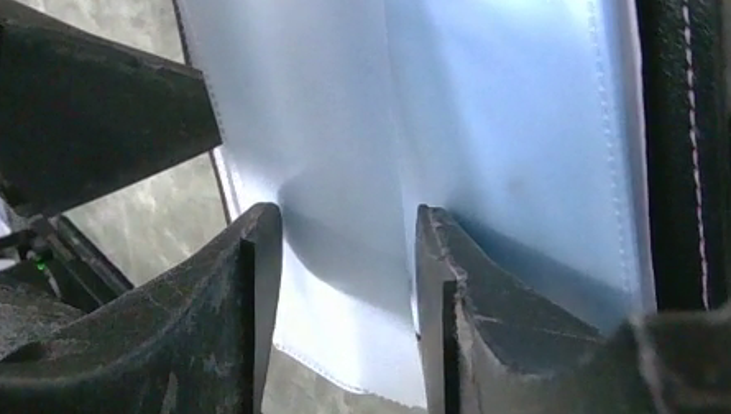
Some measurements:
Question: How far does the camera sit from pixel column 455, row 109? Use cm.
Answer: ~13 cm

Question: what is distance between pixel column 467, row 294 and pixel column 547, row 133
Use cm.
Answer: ~3 cm

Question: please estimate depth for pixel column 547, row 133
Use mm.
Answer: ~114 mm

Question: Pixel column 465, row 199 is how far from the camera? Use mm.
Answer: ~136 mm

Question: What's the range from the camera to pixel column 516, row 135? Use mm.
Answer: ~120 mm

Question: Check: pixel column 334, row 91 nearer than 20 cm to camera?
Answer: yes

